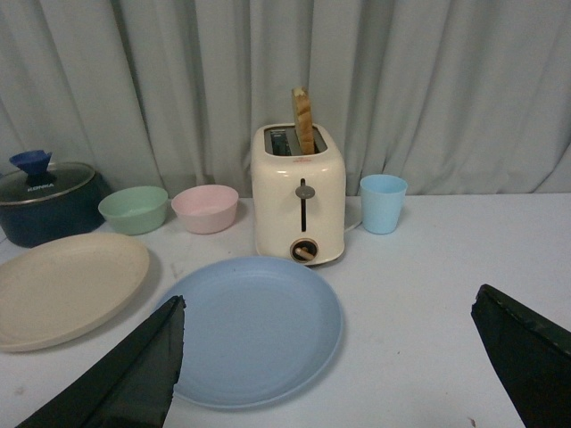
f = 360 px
Q1. The blue plate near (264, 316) sits on which side of the fingers, left or right?
A1. left

Q2. In the end effector frame, what up/down move lines me up with the blue plate in m?
A2. 0.256 down

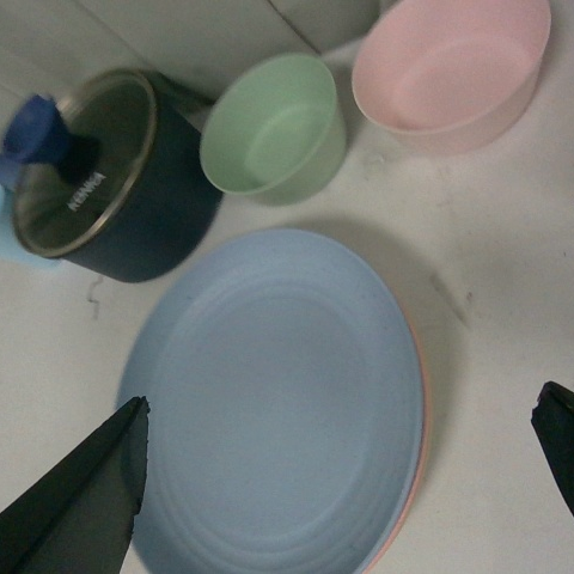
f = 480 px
Q3. The blue plate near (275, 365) sits on which side of the fingers, left or right?
A3. left

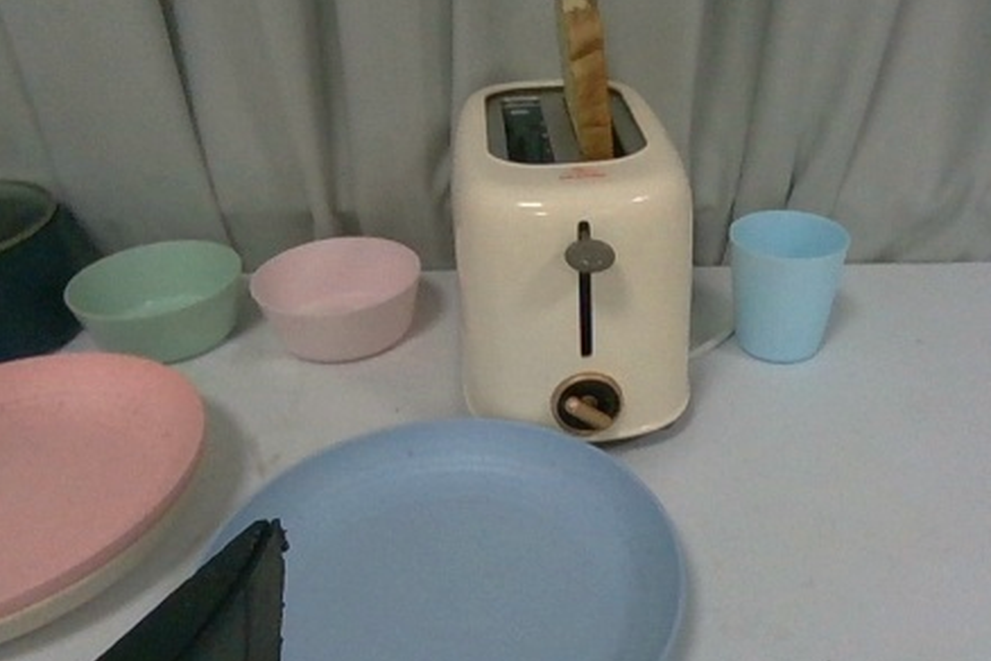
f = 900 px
Q4. The blue plate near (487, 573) sits on which side of the fingers, left or right?
A4. left

